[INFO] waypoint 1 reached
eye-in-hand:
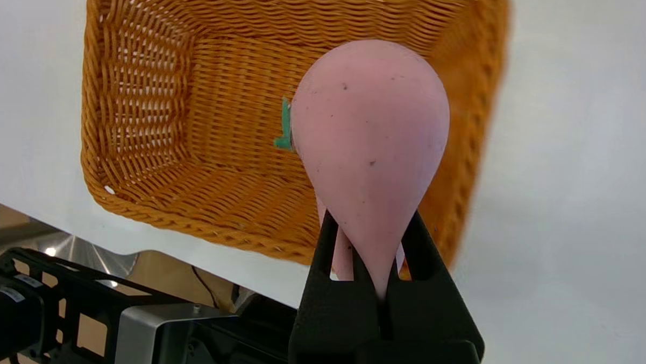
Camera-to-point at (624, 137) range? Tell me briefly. 26.0 cm or so.
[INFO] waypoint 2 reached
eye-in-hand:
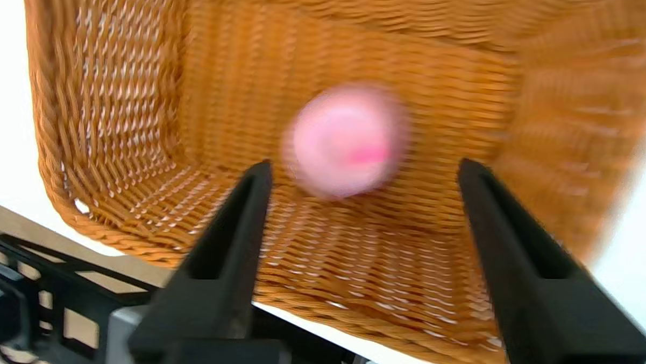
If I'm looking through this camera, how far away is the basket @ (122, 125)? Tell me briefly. The basket @ (122, 125) sits about 23.6 cm away.
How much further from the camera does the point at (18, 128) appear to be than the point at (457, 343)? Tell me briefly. by 17.9 cm
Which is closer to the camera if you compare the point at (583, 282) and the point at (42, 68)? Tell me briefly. The point at (583, 282).
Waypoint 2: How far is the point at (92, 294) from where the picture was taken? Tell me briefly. Depth: 35.9 cm.
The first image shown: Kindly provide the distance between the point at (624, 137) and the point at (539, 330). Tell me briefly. About 17.0 cm, straight-line.
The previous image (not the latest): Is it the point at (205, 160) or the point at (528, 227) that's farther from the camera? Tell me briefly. That's the point at (205, 160).
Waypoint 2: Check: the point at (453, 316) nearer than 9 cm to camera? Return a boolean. false
